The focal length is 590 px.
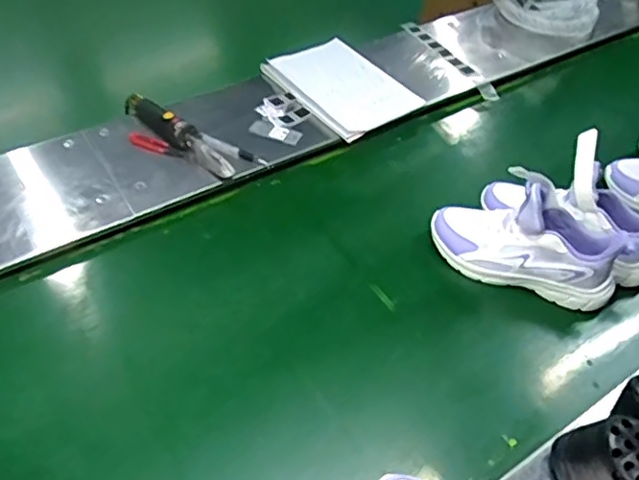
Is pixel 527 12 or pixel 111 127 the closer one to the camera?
pixel 111 127

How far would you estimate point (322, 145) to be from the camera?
1.022 meters

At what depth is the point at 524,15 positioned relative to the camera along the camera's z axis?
1.295m

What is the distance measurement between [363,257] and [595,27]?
86.1 cm

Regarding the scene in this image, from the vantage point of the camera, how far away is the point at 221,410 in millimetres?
688

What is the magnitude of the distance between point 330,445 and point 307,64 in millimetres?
754

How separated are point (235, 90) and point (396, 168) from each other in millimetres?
341

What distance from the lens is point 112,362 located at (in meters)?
0.710

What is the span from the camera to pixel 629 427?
0.530 m

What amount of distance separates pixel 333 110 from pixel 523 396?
1.893 ft

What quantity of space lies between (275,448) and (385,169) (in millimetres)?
536

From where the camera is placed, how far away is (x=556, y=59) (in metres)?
1.312

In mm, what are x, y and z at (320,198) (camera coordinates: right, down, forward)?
(2, -67, 948)

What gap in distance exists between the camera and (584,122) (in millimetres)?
1284

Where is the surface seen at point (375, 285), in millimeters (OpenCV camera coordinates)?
(79, 64, 836)

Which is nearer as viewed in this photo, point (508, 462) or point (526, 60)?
point (508, 462)

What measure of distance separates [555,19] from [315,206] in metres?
0.736

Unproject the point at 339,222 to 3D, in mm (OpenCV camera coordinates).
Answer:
(30, -27, 915)

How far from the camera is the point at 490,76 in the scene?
134.4cm

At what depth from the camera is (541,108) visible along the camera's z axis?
1.333 m

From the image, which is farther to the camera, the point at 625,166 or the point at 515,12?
the point at 515,12

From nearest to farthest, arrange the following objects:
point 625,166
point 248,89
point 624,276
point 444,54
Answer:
1. point 624,276
2. point 625,166
3. point 248,89
4. point 444,54

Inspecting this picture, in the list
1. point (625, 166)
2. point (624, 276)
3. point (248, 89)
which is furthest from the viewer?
point (248, 89)
